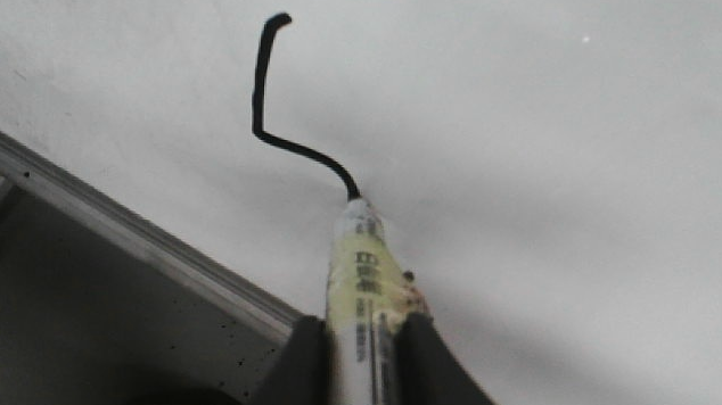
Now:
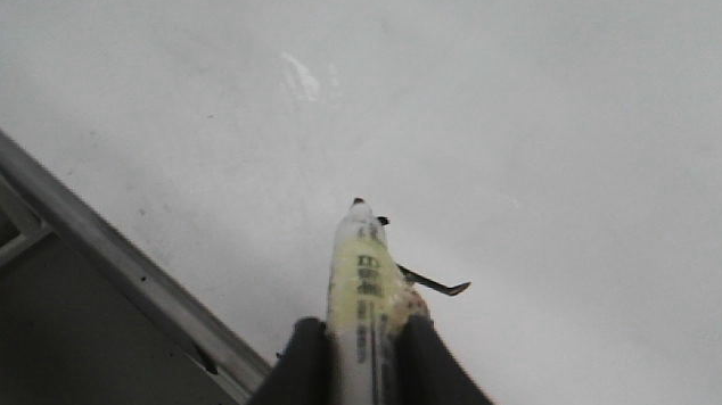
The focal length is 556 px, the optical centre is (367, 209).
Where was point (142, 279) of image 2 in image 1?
[25, 172]
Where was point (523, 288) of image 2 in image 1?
[509, 69]
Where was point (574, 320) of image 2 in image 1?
[594, 101]
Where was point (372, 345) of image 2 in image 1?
moved
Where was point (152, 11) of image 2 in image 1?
out of view
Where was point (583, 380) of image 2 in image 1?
[617, 189]
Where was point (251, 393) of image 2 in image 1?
[189, 286]
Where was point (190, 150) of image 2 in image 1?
out of view
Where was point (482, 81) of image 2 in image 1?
out of view
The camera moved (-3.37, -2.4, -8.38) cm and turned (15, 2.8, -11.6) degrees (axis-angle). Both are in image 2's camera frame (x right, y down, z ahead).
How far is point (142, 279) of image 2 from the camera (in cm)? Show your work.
In image 1: (25, 172)
Lens distortion: small
Without the rotation = (25, 172) rotated by (-15, -2.8, 11.6) degrees = (-14, 245)
Parallax in x = -14 - 142 = -156 px
Pixels from centre = -14 - 367 = -381 px
Depth = (focal length * move right - pixels from centre * move ahead) / parallax = (556 * (-3.37) - (-381) * (-8.38)) / (-156) = (-1873.72 - 3192.78) / (-156) = -5066.5 / (-156) = 32.5 cm
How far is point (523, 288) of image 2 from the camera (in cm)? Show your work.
In image 1: (509, 69)
Lens distortion: small
Without the rotation = (509, 69) rotated by (-15, -2.8, 11.6) degrees = (487, 245)
Parallax in y = 245 - 288 = -43 px
Pixels from centre = 245 - 209 = 36 px
Depth = (focal length * move down - pixels from centre * move ahead) / parallax = (556 * (-2.4) - 36 * (-8.38)) / (-43) = (-1334.4 - (-301.68)) / (-43) = -1032.72 / (-43) = 24.0 cm
